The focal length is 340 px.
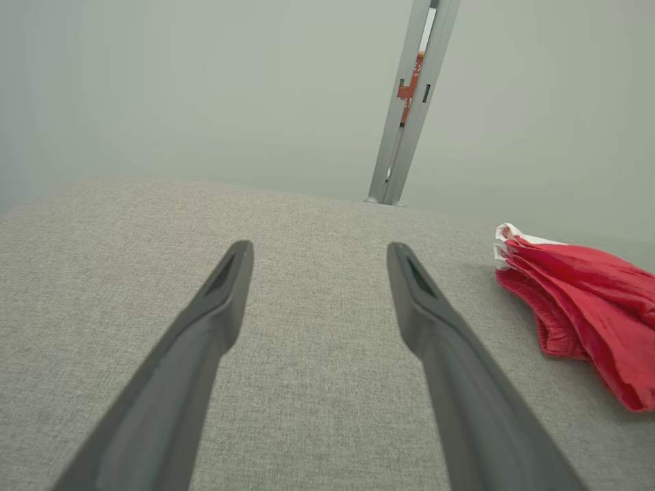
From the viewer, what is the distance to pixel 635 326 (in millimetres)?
236

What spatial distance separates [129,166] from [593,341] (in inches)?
33.35

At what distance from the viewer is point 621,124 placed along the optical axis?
721mm

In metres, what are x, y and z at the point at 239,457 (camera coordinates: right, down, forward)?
(-0.046, 0.112, 0.174)

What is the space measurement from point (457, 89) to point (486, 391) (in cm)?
73.6

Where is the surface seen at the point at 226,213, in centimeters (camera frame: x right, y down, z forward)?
(-11.5, -3.7, 37.2)

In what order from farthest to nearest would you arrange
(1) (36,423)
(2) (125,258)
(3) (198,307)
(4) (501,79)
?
(4) (501,79) > (2) (125,258) > (1) (36,423) > (3) (198,307)

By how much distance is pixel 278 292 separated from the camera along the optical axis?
271mm

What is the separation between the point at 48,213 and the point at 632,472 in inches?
20.73

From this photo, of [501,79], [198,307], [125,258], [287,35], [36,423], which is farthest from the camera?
[501,79]

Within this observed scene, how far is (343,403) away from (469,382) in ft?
0.519

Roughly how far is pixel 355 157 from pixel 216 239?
495 millimetres

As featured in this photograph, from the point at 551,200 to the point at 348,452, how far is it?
848 millimetres

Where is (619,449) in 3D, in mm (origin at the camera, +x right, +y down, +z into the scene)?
(181, 127, 210)

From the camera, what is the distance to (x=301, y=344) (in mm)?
234

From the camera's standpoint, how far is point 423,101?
0.683 m

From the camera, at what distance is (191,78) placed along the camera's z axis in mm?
643

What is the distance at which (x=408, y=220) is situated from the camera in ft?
1.390

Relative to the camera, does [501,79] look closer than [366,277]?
No

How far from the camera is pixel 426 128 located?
71.3cm

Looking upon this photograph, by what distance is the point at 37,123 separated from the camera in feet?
2.205

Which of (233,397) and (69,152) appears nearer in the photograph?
(233,397)

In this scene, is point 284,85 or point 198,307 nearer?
point 198,307
